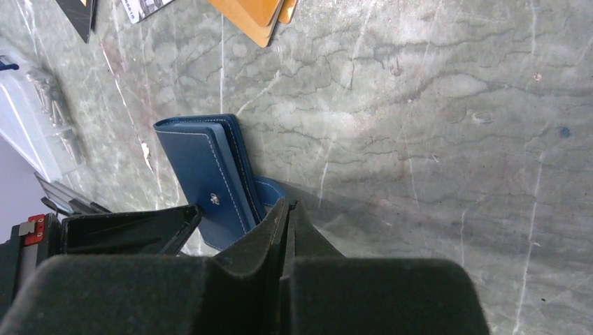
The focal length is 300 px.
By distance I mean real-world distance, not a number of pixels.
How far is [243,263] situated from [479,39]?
9.6cm

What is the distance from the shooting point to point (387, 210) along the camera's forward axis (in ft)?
0.475

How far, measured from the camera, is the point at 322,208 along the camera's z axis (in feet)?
0.560

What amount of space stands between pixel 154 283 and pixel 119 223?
20.3cm

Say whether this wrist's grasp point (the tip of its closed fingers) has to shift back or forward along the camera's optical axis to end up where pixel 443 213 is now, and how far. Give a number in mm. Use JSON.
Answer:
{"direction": "back", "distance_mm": 21}

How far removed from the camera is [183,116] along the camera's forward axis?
212 mm

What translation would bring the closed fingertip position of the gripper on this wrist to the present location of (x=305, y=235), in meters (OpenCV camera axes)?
(0.007, 0.003, -0.055)

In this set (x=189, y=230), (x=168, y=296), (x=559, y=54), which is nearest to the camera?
(x=168, y=296)

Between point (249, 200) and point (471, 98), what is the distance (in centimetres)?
13.6

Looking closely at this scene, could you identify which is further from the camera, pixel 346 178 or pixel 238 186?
pixel 238 186

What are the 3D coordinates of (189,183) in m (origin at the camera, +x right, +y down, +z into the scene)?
(-0.081, 0.013, 0.217)

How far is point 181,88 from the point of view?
19.9 cm

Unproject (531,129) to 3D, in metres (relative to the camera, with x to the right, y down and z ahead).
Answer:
(0.074, -0.012, 0.097)

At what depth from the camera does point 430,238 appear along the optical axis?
13.7cm

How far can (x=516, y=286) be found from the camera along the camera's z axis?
12.3cm

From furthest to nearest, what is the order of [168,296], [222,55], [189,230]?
1. [189,230]
2. [222,55]
3. [168,296]

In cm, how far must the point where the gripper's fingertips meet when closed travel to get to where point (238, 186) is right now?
5.0

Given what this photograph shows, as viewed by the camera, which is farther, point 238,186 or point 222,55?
point 238,186

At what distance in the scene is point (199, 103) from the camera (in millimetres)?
194

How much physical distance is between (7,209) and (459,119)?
83.8cm

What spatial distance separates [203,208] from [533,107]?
0.200 m

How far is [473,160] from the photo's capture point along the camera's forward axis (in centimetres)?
11.1

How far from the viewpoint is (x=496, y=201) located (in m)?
0.113

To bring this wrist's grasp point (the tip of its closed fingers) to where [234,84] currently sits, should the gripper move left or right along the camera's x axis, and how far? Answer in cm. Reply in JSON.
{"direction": "left", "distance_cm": 3.1}

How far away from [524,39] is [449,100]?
2.7 cm

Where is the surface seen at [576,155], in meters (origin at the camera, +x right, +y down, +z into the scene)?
(0.085, -0.003, 0.093)

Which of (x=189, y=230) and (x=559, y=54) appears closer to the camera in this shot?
(x=559, y=54)
